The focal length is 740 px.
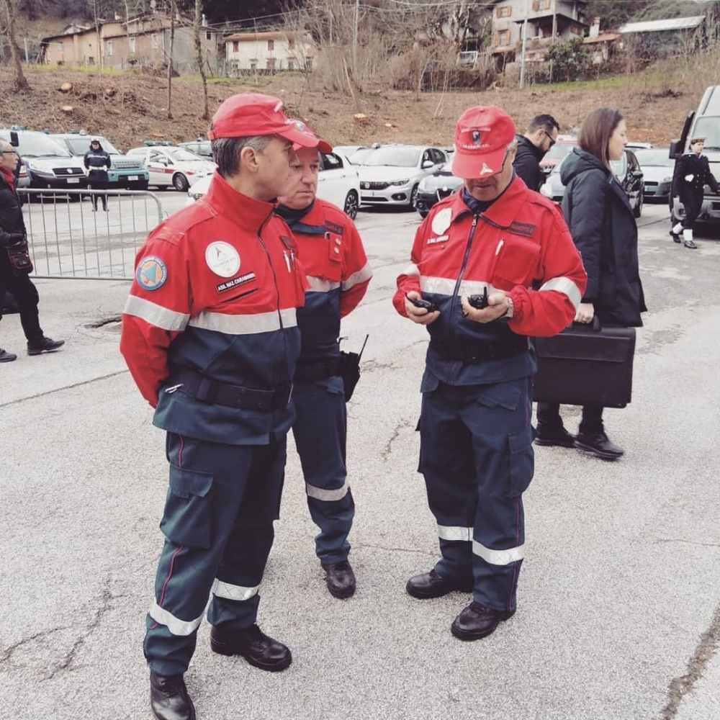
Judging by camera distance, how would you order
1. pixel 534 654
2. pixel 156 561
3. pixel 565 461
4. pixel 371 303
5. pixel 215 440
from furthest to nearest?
1. pixel 371 303
2. pixel 565 461
3. pixel 156 561
4. pixel 534 654
5. pixel 215 440

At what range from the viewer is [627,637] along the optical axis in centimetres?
289

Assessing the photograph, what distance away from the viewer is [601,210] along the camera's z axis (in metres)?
4.13

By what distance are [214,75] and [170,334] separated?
54.2 metres

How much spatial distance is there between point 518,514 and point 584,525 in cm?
106

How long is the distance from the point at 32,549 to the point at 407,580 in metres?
1.74

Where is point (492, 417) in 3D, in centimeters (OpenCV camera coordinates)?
(50, 22, 278)

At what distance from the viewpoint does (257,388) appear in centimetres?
237

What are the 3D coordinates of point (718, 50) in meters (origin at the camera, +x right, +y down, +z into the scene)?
(20.47, -17.68, 42.31)

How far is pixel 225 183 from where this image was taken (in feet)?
7.46

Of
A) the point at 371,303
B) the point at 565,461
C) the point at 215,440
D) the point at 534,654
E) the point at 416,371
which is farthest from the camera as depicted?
the point at 371,303

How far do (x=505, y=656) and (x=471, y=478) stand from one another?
0.68m

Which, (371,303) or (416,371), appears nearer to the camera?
(416,371)

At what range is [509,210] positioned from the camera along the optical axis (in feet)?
9.05

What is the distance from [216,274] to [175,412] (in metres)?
0.45

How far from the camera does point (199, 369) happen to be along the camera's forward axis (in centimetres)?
231

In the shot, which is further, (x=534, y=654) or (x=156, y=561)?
(x=156, y=561)

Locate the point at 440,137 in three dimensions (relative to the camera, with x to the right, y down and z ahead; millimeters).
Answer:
(4400, -12173, 40656)

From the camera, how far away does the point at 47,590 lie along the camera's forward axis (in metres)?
3.15

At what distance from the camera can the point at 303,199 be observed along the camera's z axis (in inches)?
114

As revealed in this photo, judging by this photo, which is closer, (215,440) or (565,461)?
(215,440)

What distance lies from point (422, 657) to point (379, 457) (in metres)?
1.86

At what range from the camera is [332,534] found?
127 inches
